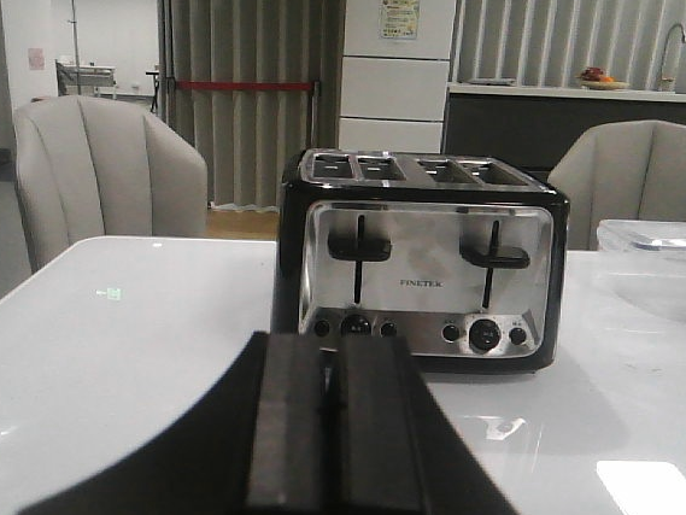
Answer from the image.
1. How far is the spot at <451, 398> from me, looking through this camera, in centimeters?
about 51.8 cm
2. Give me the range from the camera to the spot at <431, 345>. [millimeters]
about 528 mm
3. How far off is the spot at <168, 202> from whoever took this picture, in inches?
about 63.5 in
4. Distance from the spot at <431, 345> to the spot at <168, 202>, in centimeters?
about 124.0 cm
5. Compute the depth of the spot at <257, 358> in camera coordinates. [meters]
about 0.107 m
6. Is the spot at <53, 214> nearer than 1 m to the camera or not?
no
